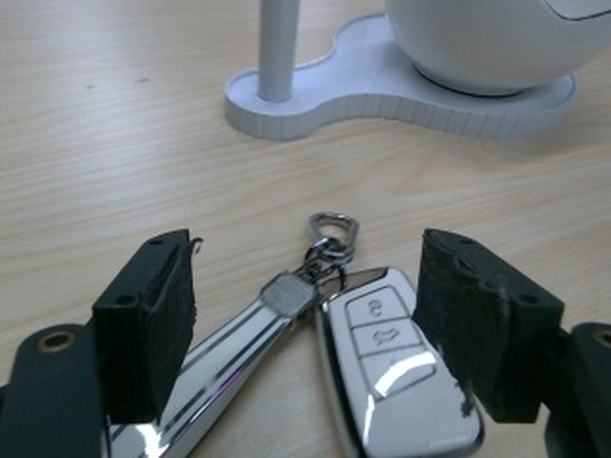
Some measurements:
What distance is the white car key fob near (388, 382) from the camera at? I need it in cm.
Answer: 12.4 cm.
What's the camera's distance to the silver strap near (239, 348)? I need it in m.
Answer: 0.128 m.
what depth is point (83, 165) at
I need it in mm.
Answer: 198 mm.
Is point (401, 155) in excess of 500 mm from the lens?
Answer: No.
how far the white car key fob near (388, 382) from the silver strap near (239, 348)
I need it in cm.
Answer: 4.6 cm.
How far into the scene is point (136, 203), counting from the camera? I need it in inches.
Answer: 7.3 in.
